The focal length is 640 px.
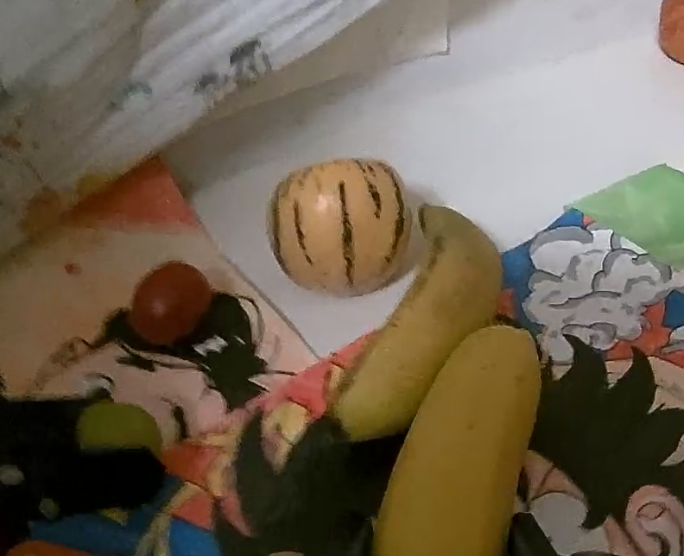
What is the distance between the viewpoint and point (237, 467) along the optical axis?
194 millimetres

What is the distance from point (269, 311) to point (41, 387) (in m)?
0.098

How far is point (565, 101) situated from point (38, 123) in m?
0.266

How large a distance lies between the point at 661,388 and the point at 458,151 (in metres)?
0.160

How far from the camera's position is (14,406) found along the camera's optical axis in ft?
0.634

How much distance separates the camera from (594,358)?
205mm

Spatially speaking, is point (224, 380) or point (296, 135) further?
point (296, 135)

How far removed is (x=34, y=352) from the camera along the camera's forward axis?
251 mm

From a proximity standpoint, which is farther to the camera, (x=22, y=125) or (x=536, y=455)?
(x=22, y=125)

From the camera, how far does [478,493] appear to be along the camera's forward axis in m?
0.126

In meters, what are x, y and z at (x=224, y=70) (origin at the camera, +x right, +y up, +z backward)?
(-0.052, 0.090, -0.267)

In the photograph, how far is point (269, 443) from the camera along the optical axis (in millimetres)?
200

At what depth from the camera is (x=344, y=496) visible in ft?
0.594

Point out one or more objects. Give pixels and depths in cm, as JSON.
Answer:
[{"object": "banana", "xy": [457, 487], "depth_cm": 12.7}, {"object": "striped melon", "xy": [340, 230], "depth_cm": 21.3}]

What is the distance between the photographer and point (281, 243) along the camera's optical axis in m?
0.223

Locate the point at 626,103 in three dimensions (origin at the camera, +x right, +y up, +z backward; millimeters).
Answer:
(155, 103, -331)

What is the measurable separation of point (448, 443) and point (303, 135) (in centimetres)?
22.8

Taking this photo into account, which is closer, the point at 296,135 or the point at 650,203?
the point at 650,203
